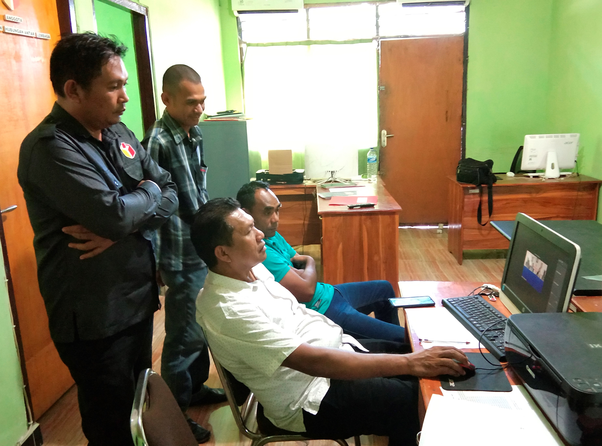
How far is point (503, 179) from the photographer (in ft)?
13.6

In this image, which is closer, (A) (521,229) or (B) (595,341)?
(B) (595,341)

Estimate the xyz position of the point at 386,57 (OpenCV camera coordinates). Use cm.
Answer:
(95, -183, 520)

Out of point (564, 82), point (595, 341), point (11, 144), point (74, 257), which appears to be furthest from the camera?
point (564, 82)

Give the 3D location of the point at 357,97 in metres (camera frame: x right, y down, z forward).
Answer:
(0.64, -1.43, 5.33)

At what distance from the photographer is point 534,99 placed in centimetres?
518

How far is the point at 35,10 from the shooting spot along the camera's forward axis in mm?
2023

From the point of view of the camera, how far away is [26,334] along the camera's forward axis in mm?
2021

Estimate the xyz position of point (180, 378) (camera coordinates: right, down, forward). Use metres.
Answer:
(-0.51, 0.65, 1.98)

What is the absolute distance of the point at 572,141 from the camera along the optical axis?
4.05 metres

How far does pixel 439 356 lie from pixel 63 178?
3.53 ft

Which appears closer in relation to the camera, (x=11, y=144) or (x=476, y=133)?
(x=11, y=144)

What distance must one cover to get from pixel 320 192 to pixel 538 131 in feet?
9.85

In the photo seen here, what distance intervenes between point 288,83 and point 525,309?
448cm

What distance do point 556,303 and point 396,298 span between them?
59cm

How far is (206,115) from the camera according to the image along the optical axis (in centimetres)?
415

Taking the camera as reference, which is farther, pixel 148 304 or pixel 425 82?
pixel 425 82

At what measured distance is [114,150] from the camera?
1.45 metres

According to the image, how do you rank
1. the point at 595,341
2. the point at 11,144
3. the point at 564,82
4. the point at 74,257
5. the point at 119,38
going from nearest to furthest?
1. the point at 595,341
2. the point at 74,257
3. the point at 11,144
4. the point at 119,38
5. the point at 564,82

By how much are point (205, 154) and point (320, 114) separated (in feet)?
7.13

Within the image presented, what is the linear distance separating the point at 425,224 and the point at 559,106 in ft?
6.09

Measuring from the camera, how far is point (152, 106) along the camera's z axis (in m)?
3.16

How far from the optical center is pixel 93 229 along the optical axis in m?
1.28
